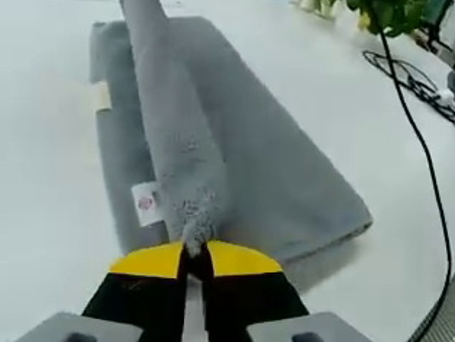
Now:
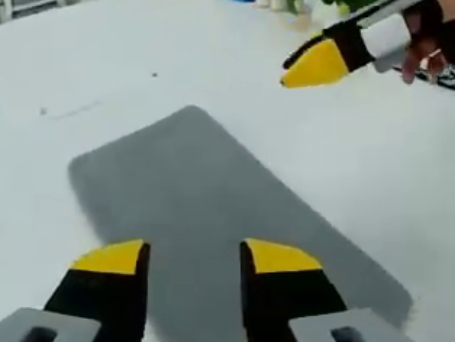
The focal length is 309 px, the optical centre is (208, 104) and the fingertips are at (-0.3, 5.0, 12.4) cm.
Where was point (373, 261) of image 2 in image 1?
[338, 173]
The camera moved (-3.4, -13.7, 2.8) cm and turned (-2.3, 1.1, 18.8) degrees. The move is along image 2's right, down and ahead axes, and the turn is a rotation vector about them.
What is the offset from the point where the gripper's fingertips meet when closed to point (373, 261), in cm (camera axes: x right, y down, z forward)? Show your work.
Same point in image 1: (338, 173)
Lens distortion: too large to triangulate
Depth ≈ 24.3 cm
Right of the camera ≈ 16.3 cm
Down from the camera ≈ 15.6 cm
From the fingertips = (right, down, depth) - fingertips = (16.3, 15.6, 24.3) - (-0.3, 5.0, 12.4) = (16.6, 10.6, 11.9) cm
Is that point where the fingertips would close? no
